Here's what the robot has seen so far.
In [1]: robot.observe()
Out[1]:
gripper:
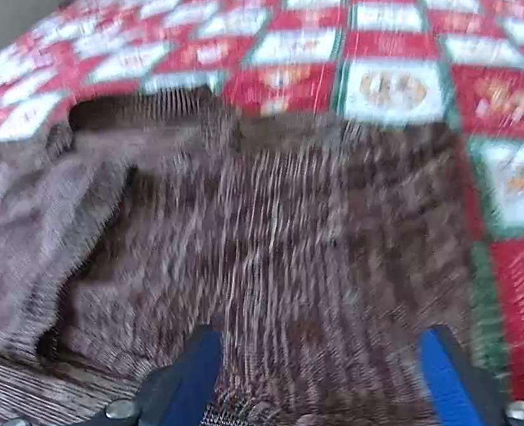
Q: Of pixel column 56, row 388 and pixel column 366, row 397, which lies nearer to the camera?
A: Pixel column 366, row 397
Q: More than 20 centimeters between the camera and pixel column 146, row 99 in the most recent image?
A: Yep
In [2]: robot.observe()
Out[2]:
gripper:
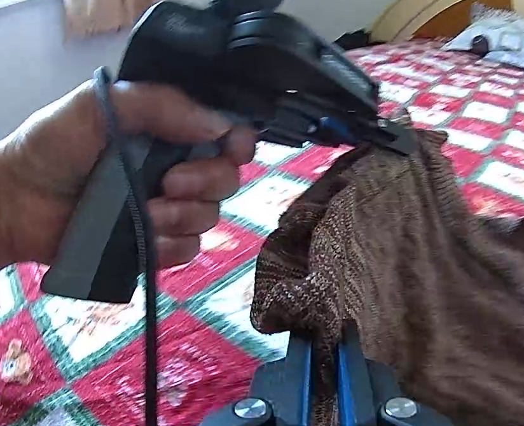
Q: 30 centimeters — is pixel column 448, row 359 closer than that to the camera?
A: Yep
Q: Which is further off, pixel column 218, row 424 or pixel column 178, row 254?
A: Pixel column 178, row 254
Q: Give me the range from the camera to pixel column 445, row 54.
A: 110.7 centimeters
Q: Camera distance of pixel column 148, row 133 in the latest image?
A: 16.1 centimeters
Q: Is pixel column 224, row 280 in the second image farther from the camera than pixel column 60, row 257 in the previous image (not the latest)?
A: Yep
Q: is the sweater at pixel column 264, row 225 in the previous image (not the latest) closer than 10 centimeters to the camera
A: Nope
